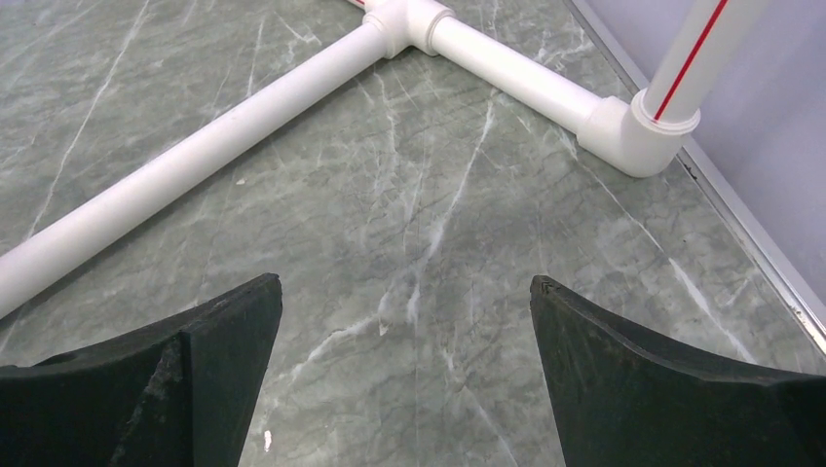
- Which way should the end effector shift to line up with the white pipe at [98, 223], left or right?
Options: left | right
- left
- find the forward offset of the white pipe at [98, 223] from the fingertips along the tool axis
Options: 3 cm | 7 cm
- 7 cm
